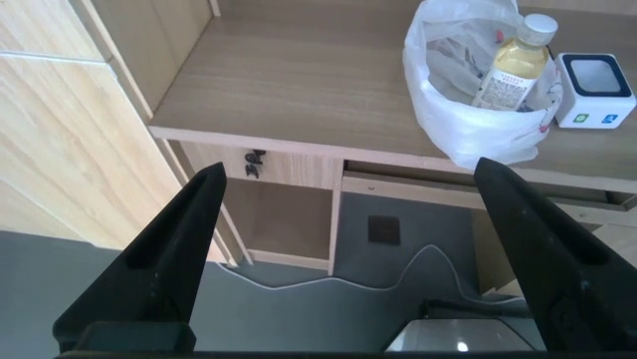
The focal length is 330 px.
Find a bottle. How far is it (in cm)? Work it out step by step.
Pixel: (521, 60)
Edge pixels: (496, 53), (539, 76)
Apparent size = √((539 - 496)² + (76 - 53)²) = 49 px
Real size ≈ 6.0 cm
Depth = focal length · real size / apparent size = 330 · 6.0 / 49 = 40.4 cm
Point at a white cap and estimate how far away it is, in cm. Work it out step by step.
Pixel: (538, 28)
Edge pixels: (523, 21), (552, 38)
Apparent size = √((552 - 523)² + (38 - 21)²) = 34 px
Real size ≈ 3.7 cm
Depth = focal length · real size / apparent size = 330 · 3.7 / 34 = 35.9 cm
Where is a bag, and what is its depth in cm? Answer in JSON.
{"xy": [459, 28], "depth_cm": 60.8}
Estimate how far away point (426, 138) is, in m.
0.511
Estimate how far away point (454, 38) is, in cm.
61.8
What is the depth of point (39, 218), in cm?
96.3
